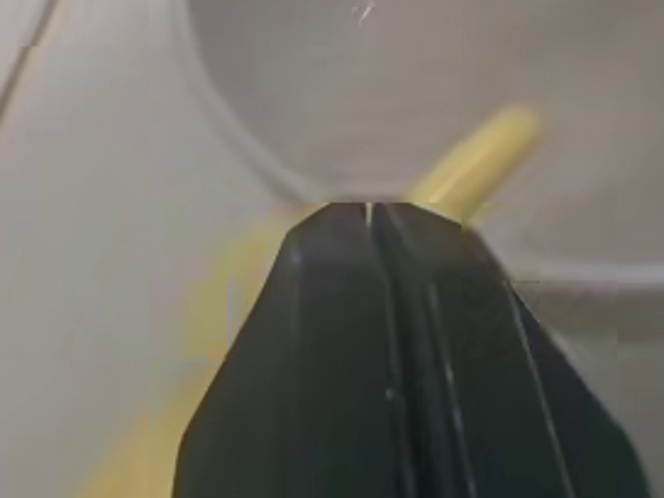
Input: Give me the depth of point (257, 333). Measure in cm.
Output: 7.2 cm
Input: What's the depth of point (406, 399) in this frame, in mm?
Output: 64 mm
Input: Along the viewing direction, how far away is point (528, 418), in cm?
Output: 6.4 cm
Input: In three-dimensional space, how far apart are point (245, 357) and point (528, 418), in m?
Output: 0.021 m
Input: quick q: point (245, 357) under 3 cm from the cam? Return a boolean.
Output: false
